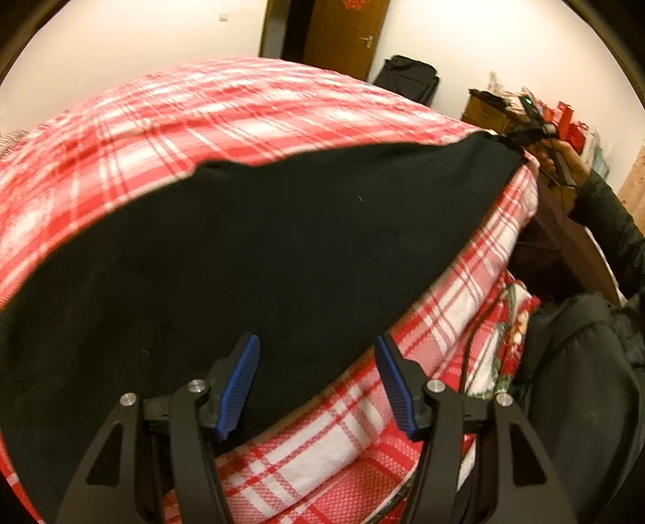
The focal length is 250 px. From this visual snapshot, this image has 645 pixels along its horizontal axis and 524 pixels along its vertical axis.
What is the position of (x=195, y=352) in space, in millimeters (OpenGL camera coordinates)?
(-57, -37, -104)

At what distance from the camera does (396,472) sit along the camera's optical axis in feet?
0.354

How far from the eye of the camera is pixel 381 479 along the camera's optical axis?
0.105 m

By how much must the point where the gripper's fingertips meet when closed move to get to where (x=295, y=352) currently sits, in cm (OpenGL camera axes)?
(-1.0, -0.5, 1.0)

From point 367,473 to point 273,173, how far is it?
215 mm

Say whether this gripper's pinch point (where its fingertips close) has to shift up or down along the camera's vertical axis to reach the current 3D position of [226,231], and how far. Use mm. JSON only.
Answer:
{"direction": "up", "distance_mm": 61}

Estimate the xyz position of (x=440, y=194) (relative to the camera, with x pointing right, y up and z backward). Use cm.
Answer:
(13.4, 8.6, -23.0)

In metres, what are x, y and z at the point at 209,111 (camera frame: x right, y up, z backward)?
(-0.174, 0.269, -0.311)

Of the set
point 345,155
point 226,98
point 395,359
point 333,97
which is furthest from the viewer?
point 333,97

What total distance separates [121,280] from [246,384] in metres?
0.085

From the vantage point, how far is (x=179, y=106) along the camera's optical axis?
32.8 centimetres

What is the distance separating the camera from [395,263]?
0.551ft

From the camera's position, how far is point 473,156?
0.301 m

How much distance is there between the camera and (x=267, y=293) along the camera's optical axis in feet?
0.425

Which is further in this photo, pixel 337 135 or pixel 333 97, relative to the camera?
pixel 333 97

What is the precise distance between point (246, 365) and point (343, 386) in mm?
63

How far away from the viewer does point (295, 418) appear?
114 millimetres

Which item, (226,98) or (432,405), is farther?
(226,98)

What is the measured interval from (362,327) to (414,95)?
94.54 inches

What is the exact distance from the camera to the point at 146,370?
3.56 inches

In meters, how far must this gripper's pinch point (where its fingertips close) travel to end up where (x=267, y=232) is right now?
0.069

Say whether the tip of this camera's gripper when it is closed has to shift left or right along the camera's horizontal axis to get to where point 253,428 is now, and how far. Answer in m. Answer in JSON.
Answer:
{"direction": "left", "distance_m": 0.030}

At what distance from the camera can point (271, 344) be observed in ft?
0.390

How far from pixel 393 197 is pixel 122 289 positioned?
0.213 metres

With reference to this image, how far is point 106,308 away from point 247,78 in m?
0.687

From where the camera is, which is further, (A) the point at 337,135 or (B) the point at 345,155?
(A) the point at 337,135

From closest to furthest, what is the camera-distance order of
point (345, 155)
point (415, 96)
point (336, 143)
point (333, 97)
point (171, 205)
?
point (171, 205), point (345, 155), point (336, 143), point (333, 97), point (415, 96)
